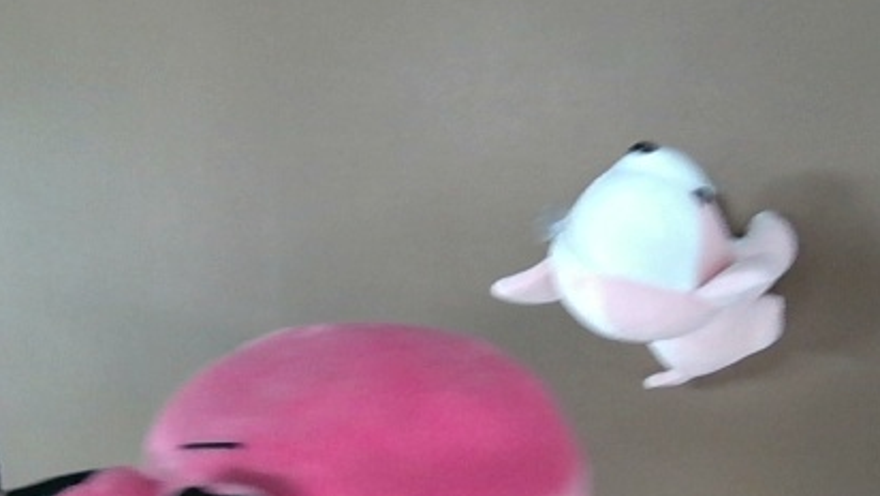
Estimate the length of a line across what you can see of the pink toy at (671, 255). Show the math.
True size ≈ 10.1 cm
Edges: (617, 339), (714, 190)
Apparent size = √((714 - 617)² + (339 - 190)²) = 178 px
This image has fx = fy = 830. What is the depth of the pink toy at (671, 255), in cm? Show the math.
Depth = focal length · true size / apparent size = 830 · 10.1 / 178 = 47.1 cm
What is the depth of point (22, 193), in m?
1.20
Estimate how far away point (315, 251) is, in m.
0.84
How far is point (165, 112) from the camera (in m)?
0.96
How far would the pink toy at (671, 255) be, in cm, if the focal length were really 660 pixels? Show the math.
Depth = focal length · true size / apparent size = 660 · 10.1 / 178 = 37.4 cm
